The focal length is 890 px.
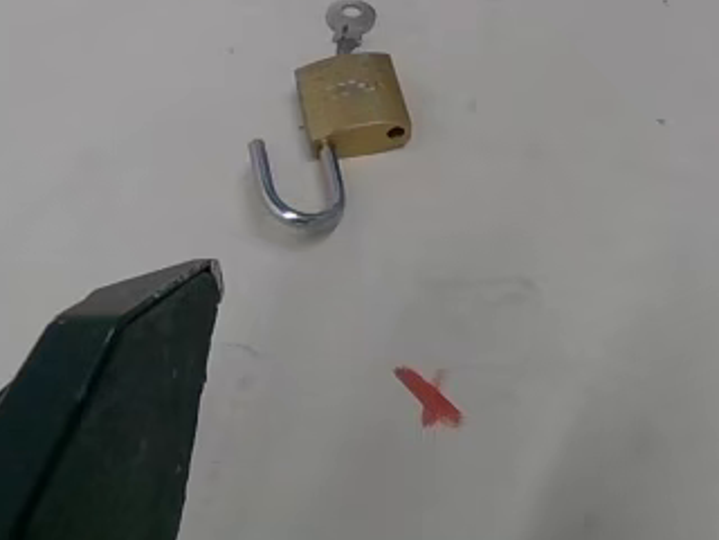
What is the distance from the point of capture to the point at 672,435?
15.8cm

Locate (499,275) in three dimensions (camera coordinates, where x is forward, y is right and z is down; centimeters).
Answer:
(17.7, 2.8, 0.1)

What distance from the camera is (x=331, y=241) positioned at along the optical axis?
0.591ft

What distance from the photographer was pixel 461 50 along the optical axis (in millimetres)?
209

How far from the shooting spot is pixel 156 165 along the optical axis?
0.619ft

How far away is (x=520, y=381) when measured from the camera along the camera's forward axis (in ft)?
0.540

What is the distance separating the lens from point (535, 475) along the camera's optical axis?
0.155m

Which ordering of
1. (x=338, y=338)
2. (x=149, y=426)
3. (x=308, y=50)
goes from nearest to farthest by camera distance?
(x=149, y=426)
(x=338, y=338)
(x=308, y=50)

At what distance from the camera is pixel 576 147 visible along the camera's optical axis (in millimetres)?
194

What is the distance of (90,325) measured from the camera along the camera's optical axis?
0.260 ft

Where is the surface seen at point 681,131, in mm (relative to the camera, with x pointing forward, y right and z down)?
(197, 74, -32)

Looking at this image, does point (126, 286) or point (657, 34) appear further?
point (657, 34)

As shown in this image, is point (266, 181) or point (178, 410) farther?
point (266, 181)

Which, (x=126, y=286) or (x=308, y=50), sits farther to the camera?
(x=308, y=50)

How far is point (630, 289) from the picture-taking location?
175mm

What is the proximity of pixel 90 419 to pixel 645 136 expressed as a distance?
15.7 cm

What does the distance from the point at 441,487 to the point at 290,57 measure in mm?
106

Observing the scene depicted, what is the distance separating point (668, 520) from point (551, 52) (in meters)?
0.113

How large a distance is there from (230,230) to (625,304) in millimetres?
80

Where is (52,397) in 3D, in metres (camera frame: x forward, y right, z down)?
(0.071, -0.024, 0.010)

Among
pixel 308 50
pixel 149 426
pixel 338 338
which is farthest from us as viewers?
pixel 308 50

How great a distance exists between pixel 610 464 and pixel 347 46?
0.112 meters

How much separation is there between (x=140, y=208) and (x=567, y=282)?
8.7 centimetres
